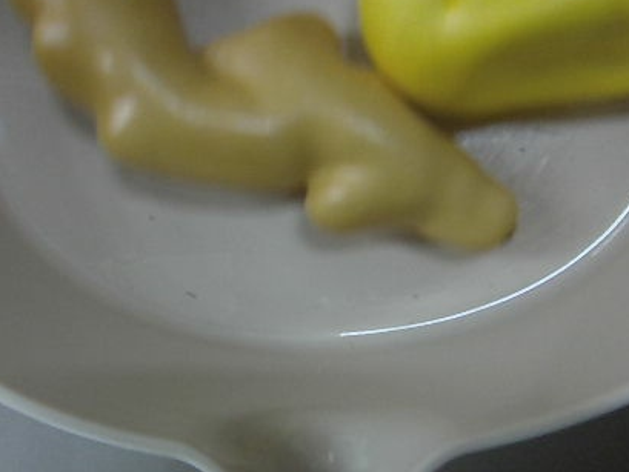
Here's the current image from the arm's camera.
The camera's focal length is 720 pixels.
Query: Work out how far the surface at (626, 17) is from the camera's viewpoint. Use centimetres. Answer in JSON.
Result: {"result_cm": 14.8}
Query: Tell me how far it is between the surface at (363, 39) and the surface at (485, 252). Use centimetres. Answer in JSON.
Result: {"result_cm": 6.3}
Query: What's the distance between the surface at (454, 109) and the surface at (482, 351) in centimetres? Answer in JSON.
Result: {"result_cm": 5.8}
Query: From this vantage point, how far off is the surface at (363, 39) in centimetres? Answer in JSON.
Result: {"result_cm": 16.9}
